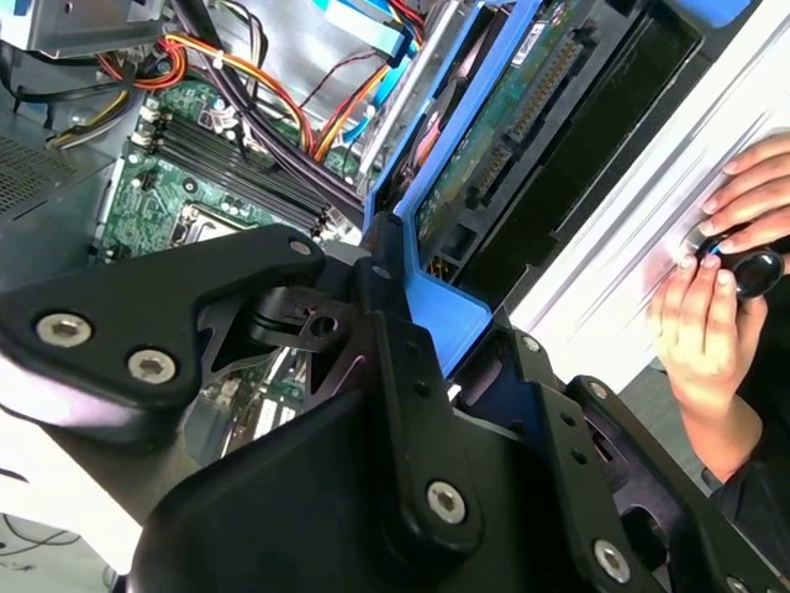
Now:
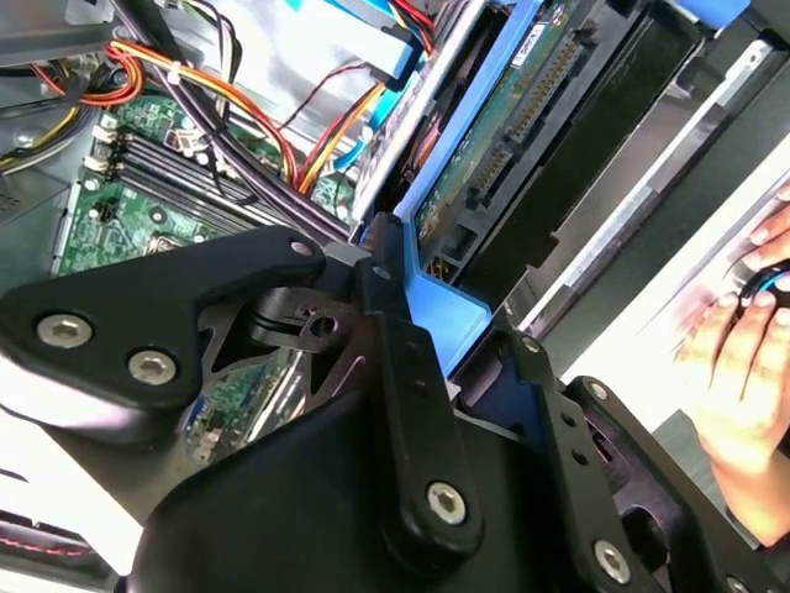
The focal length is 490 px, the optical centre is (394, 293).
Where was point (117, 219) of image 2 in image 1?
[155, 189]
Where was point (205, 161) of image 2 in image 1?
[233, 137]
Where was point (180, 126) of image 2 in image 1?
[213, 107]
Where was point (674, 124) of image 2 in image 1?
hidden
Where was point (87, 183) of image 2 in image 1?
[130, 157]
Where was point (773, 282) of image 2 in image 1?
[718, 246]
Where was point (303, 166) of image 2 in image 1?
[317, 139]
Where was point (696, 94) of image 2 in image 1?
hidden
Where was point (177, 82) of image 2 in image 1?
[220, 66]
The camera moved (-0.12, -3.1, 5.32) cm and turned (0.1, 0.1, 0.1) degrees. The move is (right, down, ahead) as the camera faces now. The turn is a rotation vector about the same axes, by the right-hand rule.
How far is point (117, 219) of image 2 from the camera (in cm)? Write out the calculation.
In image 1: (155, 189)
Lens distortion: small
Corrected for the turn = (155, 189) rotated by (-0.1, -0.1, -0.1) degrees = (154, 190)
Parallax in x = 154 - 117 = 37 px
Pixels from centre = 154 - 394 = -240 px
Depth = (focal length * move right - pixels from centre * move ahead) / parallax = (490 * (-0.12) - (-240) * 5.32) / 37 = (-58.8 - (-1276.8)) / 37 = 1218 / 37 = 32.9 cm
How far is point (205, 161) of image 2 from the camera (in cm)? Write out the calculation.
In image 1: (233, 137)
Lens distortion: small
Corrected for the turn = (233, 137) rotated by (-0.1, -0.1, -0.1) degrees = (232, 138)
Parallax in x = 232 - 205 = 27 px
Pixels from centre = 232 - 394 = -162 px
Depth = (focal length * move right - pixels from centre * move ahead) / parallax = (490 * (-0.12) - (-162) * 5.32) / 27 = (-58.8 - (-861.84)) / 27 = 803.04 / 27 = 29.7 cm
